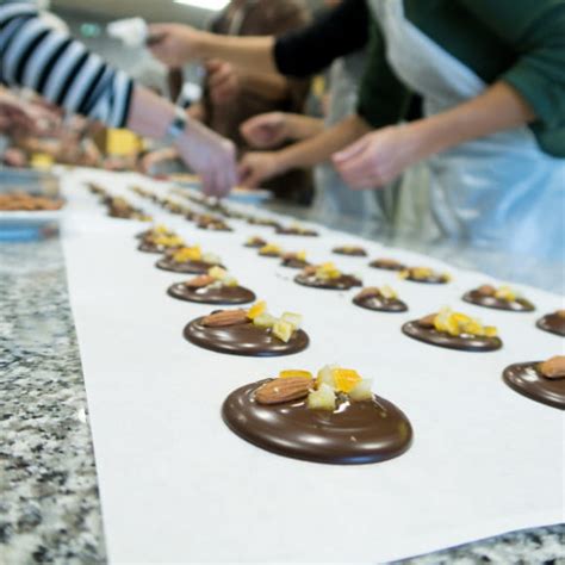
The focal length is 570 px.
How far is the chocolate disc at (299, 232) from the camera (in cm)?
60.4
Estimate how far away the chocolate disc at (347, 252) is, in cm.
50.4
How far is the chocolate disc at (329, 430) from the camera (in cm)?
15.6
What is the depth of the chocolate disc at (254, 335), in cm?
23.3
